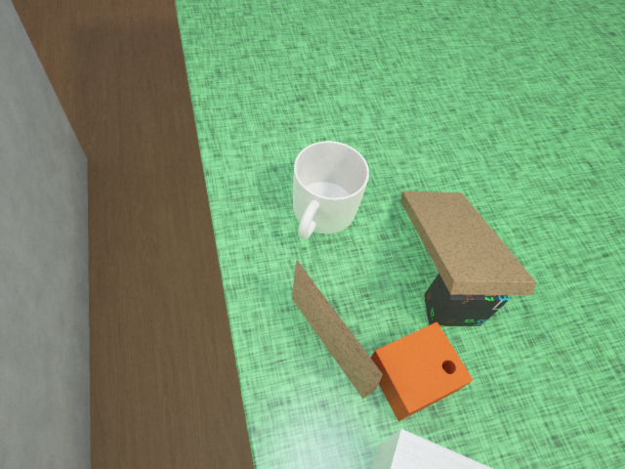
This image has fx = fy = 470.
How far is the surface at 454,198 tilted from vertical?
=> 61 degrees
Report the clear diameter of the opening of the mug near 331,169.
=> 7.4cm
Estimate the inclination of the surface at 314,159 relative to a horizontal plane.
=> 89 degrees
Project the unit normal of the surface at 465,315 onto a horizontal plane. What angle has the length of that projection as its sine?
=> 90 degrees
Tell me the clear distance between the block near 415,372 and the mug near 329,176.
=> 13.4cm
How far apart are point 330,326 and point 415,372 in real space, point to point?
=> 8.4cm
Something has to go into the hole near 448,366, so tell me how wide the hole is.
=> 1.3cm
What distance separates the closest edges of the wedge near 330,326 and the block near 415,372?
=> 0.4cm
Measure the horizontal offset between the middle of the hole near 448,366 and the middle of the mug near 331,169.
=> 22.0cm
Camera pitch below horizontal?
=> 58 degrees
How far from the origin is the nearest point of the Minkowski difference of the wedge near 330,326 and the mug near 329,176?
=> 4.7cm
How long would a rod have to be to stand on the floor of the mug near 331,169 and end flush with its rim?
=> 6.6cm
